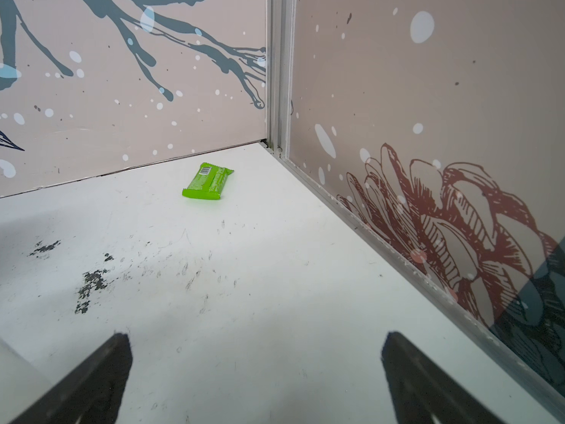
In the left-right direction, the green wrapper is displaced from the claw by 72 mm left.
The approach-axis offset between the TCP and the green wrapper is 277 mm.
